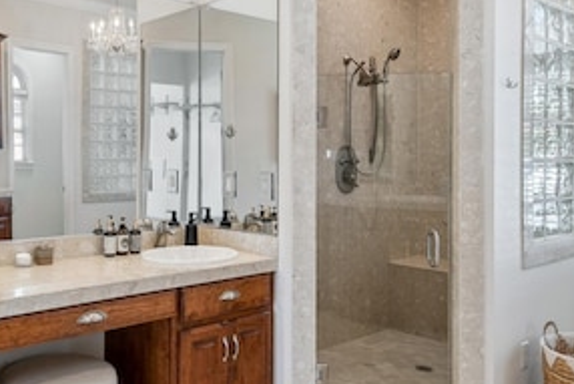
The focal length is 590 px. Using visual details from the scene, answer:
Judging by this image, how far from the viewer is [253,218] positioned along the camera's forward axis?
3.09m

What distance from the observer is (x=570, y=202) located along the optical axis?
12.3 ft

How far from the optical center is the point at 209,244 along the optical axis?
10.6ft

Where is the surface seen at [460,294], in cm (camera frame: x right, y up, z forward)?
(79, -48, 305)

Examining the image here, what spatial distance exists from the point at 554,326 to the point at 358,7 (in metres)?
1.96

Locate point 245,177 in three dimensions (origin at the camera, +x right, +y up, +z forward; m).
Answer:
(-0.24, 0.08, 3.10)

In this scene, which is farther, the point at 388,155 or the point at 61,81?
the point at 388,155

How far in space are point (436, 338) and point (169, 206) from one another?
5.20ft

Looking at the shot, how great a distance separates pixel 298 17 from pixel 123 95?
3.11ft

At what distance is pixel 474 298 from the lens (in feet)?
9.97

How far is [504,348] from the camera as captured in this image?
313cm

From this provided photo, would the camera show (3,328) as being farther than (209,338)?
No

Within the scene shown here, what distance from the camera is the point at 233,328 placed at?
2.75 m

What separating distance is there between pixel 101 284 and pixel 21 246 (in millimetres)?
564

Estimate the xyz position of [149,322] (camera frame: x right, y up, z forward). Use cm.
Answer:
(-60, -56, 249)

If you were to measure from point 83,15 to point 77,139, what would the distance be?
23.8 inches

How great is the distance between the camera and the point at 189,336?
101 inches

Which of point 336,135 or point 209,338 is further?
point 336,135

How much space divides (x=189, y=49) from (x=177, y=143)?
518 millimetres

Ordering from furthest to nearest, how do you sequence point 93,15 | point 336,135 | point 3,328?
point 336,135 > point 93,15 > point 3,328

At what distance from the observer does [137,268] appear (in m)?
2.54

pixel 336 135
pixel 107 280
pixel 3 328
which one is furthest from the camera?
pixel 336 135

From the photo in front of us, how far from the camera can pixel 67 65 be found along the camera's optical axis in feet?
8.64
